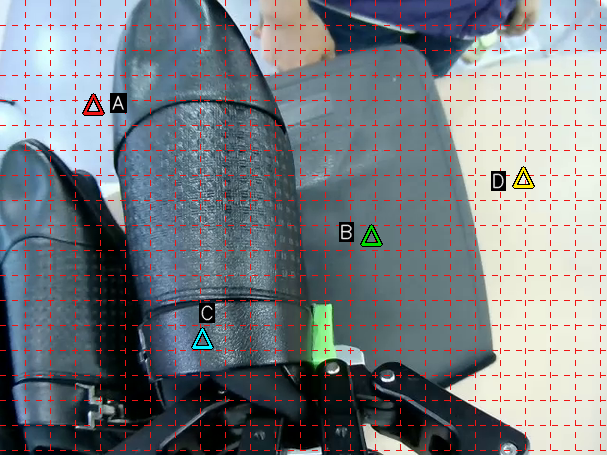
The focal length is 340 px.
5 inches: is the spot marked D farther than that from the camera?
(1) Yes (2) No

(1) Yes

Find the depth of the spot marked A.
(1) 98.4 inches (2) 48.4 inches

(2) 48.4 inches

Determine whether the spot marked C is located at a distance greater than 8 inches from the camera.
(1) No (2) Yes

(1) No

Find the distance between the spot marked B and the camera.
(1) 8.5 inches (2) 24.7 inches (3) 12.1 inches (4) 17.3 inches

(1) 8.5 inches

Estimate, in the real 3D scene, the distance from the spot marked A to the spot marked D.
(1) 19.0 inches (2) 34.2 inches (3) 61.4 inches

(3) 61.4 inches

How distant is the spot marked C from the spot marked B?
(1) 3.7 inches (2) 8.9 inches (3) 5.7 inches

(3) 5.7 inches

